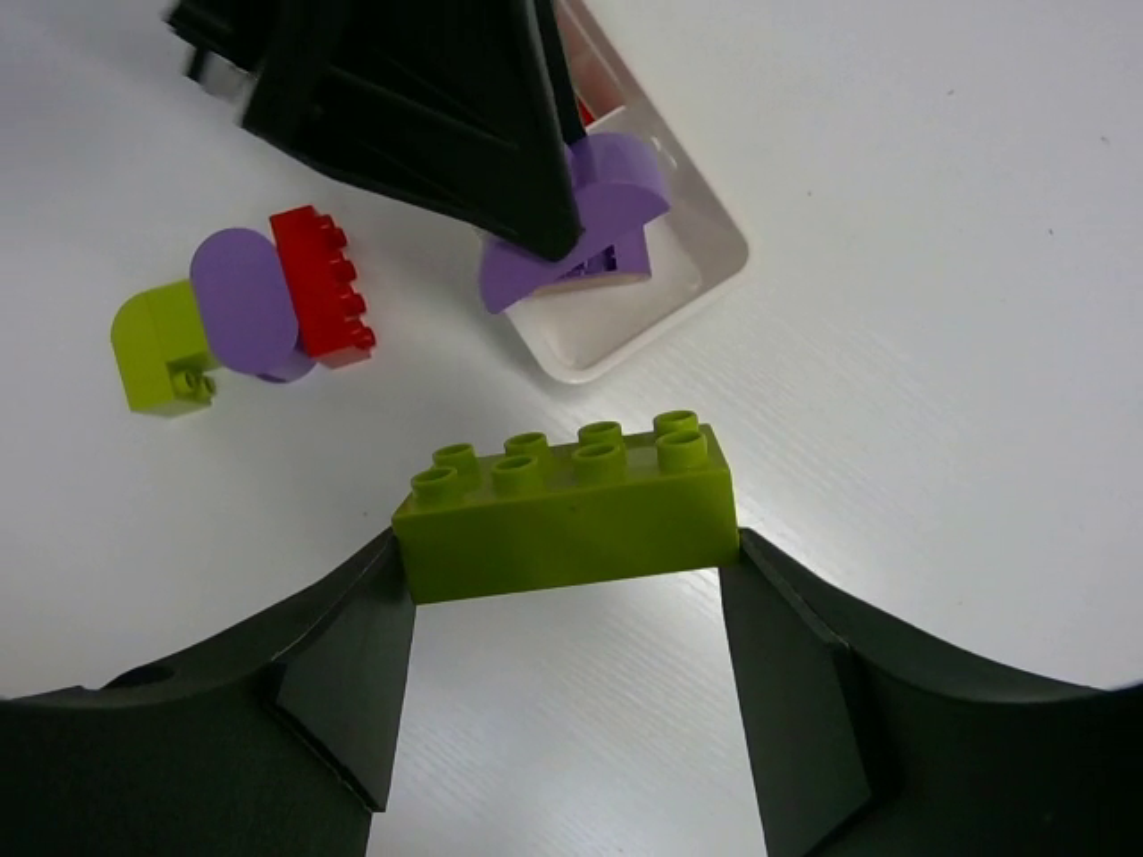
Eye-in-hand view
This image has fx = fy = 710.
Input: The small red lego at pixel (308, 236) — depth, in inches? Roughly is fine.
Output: 12 inches
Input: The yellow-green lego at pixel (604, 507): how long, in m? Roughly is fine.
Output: 0.06 meters
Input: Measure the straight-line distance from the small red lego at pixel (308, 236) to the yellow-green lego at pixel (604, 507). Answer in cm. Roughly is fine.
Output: 23 centimeters
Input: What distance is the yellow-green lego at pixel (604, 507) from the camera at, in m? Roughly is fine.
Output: 0.13 meters
